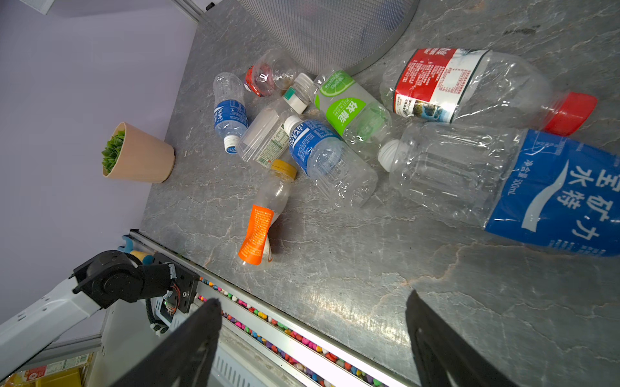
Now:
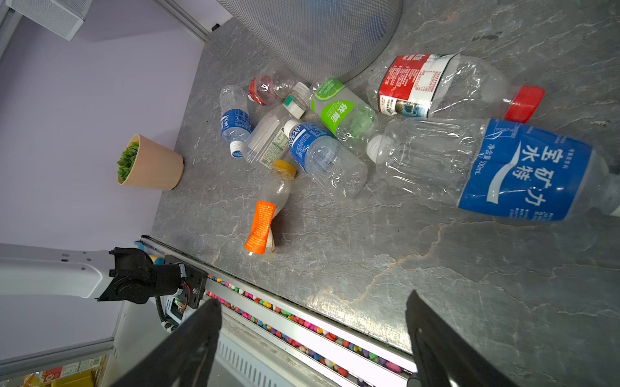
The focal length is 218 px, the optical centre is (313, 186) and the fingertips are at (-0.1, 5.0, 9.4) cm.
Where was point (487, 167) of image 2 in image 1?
[524, 187]
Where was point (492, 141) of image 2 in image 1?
[531, 157]
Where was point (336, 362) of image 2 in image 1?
[336, 385]
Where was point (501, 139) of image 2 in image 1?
[541, 155]
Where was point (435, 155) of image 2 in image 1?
[459, 168]
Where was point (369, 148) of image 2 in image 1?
[382, 154]
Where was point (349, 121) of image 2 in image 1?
[360, 122]
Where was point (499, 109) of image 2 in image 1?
[535, 117]
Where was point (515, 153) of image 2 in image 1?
[560, 174]
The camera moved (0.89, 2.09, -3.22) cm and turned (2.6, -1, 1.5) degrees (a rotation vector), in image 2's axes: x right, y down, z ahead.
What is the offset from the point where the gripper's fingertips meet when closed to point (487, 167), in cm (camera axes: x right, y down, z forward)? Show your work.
In image 1: (524, 187)
Lens distortion: small
Corrected for the turn = (524, 187) rotated by (-2.6, 1, -1.5) degrees = (532, 191)
Disparity in x = 532 - 487 = 45 px
Pixels from centre = 532 - 313 = 219 px
Depth = (focal length * move right - pixels from centre * move ahead) / disparity = (218 * 0.89 - 219 * (-3.22)) / 45 = (194.02 - (-705.18)) / 45 = 899.2 / 45 = 20.0 cm
Right of the camera = (x - centre x) * depth / focal length = (487 - 313) * 20.0 / 218 = 16.0 cm
Down from the camera = (y - centre y) * depth / focal length = (167 - 186) * 20.0 / 218 = -1.7 cm
From the fingertips = (right, down, depth) - fingertips = (16.0, -1.7, 20.0) - (-0.1, 5.0, 9.4) = (16.1, -6.7, 10.6) cm
If I closed now, would that point be between the fingertips? no
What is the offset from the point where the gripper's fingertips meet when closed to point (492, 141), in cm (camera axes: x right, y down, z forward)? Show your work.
In image 1: (531, 157)
Lens distortion: small
Corrected for the turn = (531, 157) rotated by (-2.6, 1, -1.5) degrees = (537, 161)
Disparity in x = 537 - 492 = 45 px
Pixels from centre = 537 - 313 = 224 px
Depth = (focal length * move right - pixels from centre * move ahead) / disparity = (218 * 0.89 - 224 * (-3.22)) / 45 = (194.02 - (-721.28)) / 45 = 915.3 / 45 = 20.3 cm
Right of the camera ~ 16.7 cm
Down from the camera ~ -3.9 cm
From the fingertips = (right, down, depth) - fingertips = (16.7, -3.9, 20.3) - (-0.1, 5.0, 9.4) = (16.8, -8.9, 10.9) cm
If I closed now, would that point be between the fingertips? no
